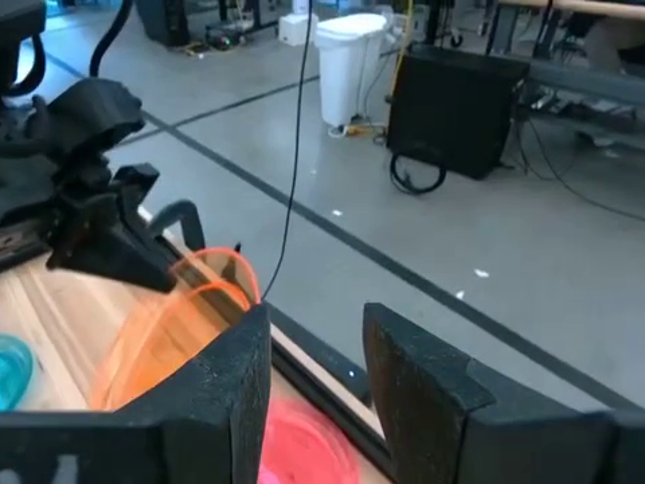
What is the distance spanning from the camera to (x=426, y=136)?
2424 millimetres

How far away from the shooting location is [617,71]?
7.708 ft

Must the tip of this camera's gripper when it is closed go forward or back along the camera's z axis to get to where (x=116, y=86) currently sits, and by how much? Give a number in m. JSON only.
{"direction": "forward", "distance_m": 0.161}

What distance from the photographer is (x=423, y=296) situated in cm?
177.3

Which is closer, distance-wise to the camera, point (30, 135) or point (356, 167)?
point (30, 135)

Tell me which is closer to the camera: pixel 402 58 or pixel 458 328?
pixel 458 328

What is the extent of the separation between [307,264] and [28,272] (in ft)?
4.471

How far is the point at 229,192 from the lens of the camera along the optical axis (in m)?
2.343

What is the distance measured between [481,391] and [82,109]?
273mm

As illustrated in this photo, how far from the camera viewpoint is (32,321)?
20.72 inches

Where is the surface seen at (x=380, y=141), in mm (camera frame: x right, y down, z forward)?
(360, -632, 2809)

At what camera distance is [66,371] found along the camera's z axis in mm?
474

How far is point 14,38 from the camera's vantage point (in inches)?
8.98

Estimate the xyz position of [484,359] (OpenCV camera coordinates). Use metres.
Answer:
(0.551, 0.405, 1.553)

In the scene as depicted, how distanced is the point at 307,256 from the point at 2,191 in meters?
1.751

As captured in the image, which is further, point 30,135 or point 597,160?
point 597,160

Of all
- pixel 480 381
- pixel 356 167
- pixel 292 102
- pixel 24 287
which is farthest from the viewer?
pixel 292 102

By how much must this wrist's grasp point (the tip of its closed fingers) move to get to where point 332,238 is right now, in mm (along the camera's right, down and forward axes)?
(41, -35, 1938)

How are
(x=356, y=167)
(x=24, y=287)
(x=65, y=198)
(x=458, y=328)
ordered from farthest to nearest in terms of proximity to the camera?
(x=356, y=167) > (x=458, y=328) > (x=24, y=287) > (x=65, y=198)

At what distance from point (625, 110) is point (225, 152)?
2199mm

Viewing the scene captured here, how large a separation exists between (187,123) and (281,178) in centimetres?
103.3

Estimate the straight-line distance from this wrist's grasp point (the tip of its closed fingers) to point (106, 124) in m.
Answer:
0.215

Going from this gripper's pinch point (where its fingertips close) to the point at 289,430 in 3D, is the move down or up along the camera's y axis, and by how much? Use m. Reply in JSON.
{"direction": "down", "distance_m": 0.171}

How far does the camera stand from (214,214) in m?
2.196

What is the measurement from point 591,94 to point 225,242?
6.258ft

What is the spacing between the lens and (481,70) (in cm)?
214.7

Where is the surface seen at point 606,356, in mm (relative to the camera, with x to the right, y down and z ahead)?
(975, 397, 1595)
